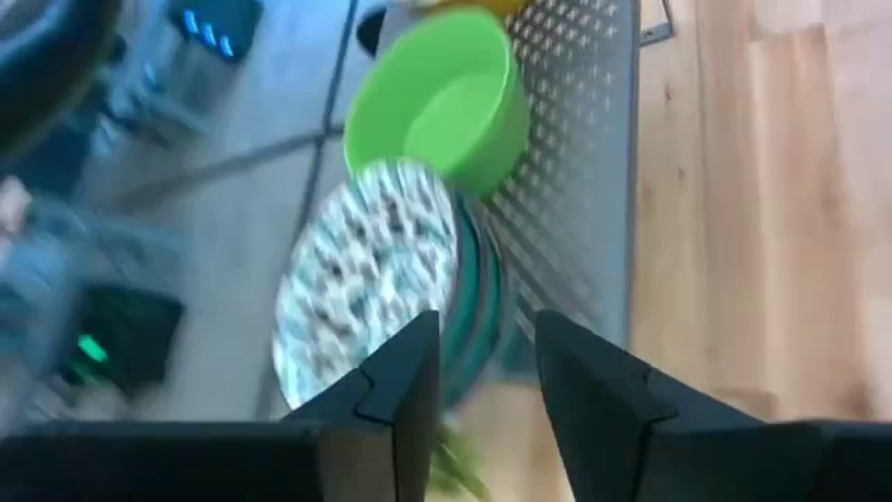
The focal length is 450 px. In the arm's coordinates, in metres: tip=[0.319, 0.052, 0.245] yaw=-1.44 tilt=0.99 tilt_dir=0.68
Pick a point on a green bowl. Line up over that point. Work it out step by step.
Green bowl: pixel (441, 109)
Going straight down, the gripper lands at: (711, 416)
Error right in the picture ~ -0.093 m
Error up in the picture ~ 0.193 m
Picture right, in the arm's axes = (cos(yaw), sin(yaw)) = (cos(-1.44), sin(-1.44)) = (0.130, -0.991)
Picture up, in the arm's axes = (-sin(yaw), cos(yaw)) = (0.991, 0.130)
Move = error right * picture right + error up * picture up = -0.093 * (0.130, -0.991) + 0.193 * (0.991, 0.130) = (0.179, 0.117) m
Target = tip + move = (0.319, 0.052) + (0.179, 0.117) = (0.498, 0.169) m
Distance to move = sqrt(0.179**2 + 0.117**2) = 0.214 m
Lined up before moving (within 0.02 m)? 0.214 >= 0.02, so no
